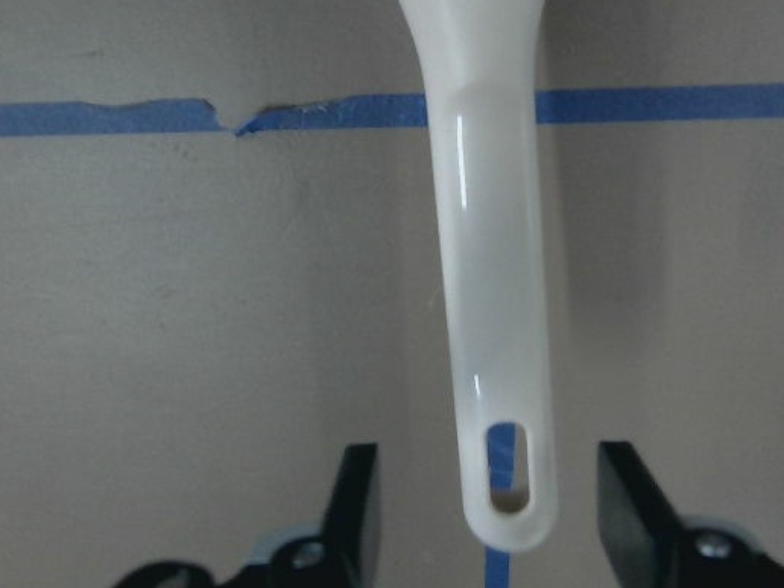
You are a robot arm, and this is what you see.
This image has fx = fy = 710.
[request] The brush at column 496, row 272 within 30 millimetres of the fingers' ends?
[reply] No.
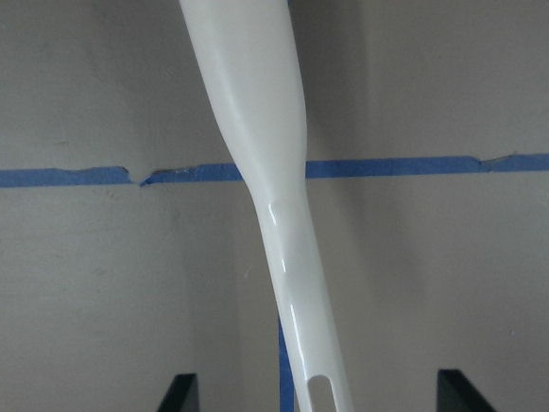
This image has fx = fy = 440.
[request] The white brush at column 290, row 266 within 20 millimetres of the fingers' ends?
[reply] No.
